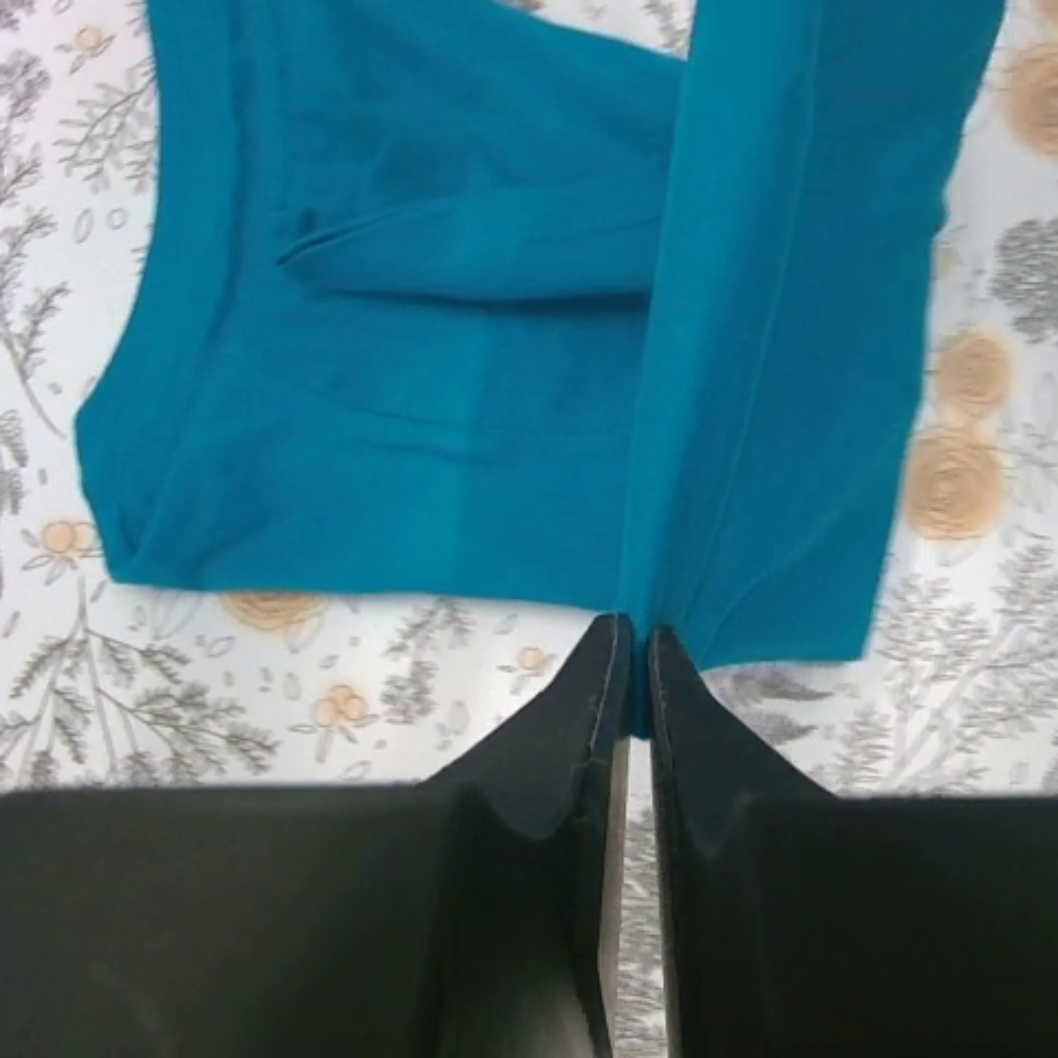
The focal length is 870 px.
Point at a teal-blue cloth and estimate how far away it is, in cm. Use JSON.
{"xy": [534, 309], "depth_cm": 29.3}
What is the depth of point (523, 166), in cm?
29.3
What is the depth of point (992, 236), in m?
0.31
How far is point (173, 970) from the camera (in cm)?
2.9
